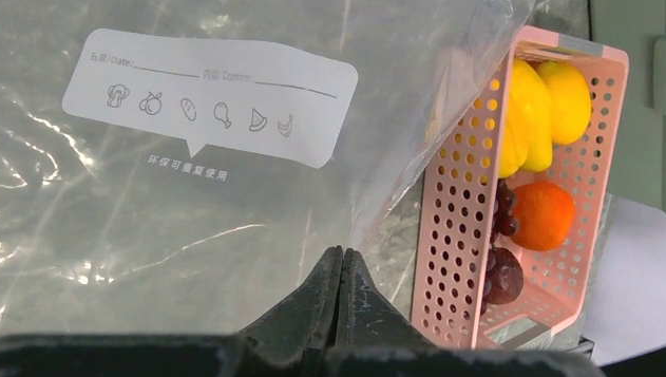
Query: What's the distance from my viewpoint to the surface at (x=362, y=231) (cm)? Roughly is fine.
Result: I'd say 39 centimetres.
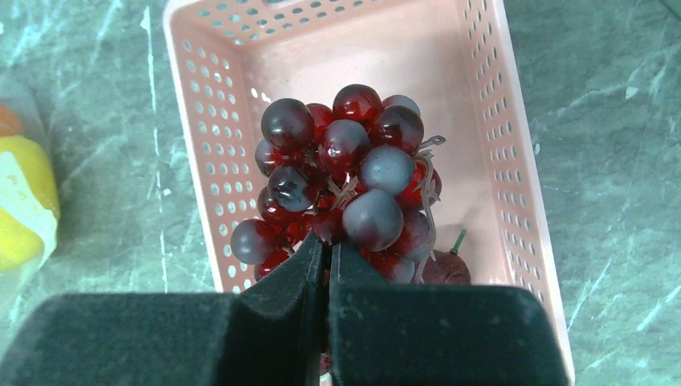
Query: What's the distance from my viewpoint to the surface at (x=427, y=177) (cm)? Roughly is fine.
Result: I'd say 13 centimetres.
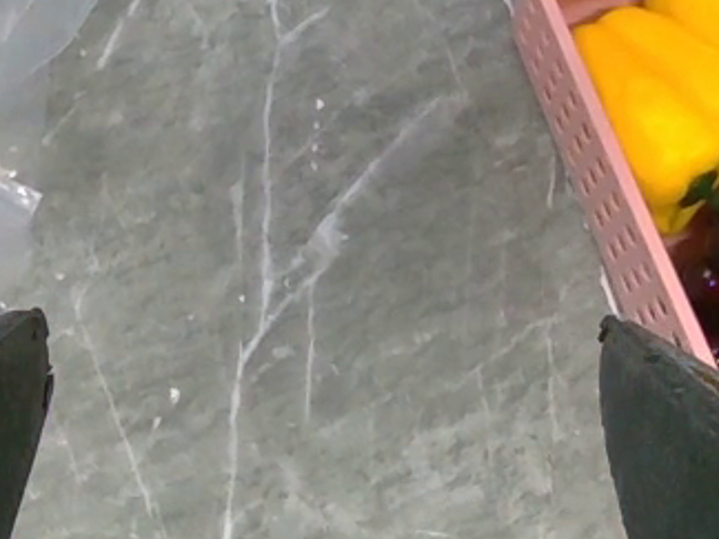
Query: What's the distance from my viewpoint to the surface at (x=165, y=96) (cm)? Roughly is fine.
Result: I'd say 43 centimetres.
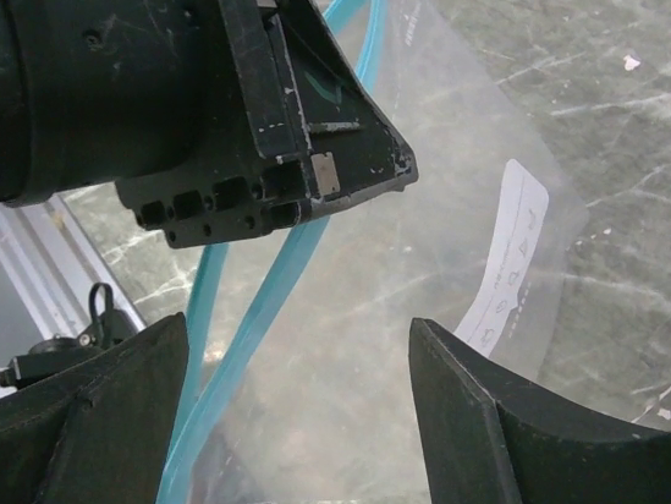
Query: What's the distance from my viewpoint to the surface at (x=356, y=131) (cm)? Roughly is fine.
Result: I'd say 18 centimetres.
